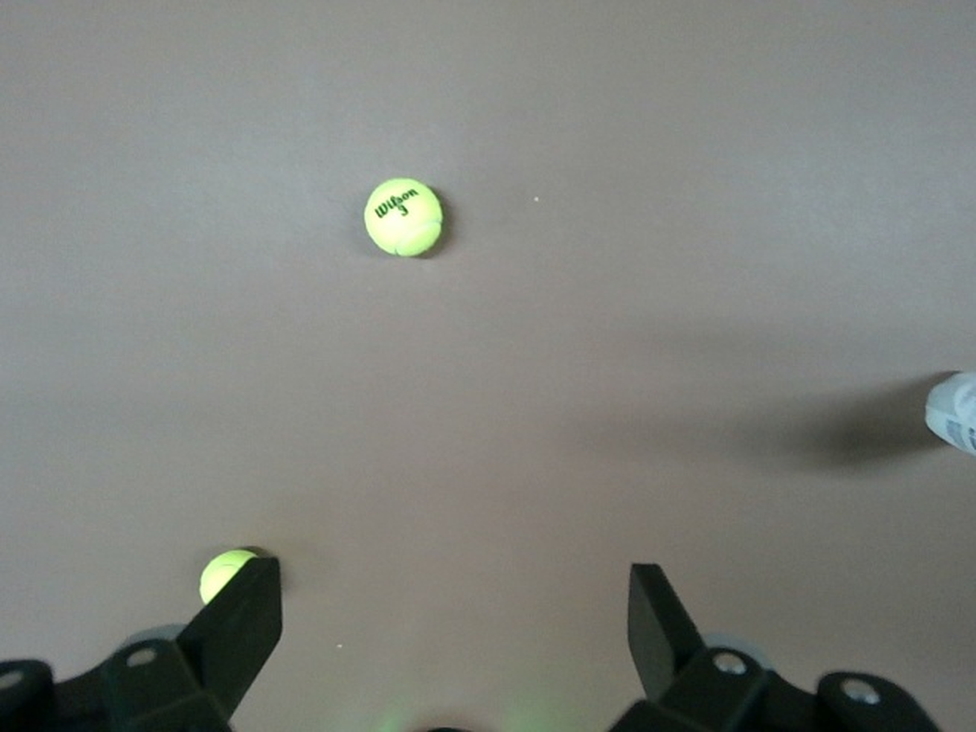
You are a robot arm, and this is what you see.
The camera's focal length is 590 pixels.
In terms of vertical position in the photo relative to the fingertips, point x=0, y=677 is further down.
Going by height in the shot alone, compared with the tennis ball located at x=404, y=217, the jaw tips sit lower.
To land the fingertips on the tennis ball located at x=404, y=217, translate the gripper 7 cm left, 17 cm up and 36 cm forward.
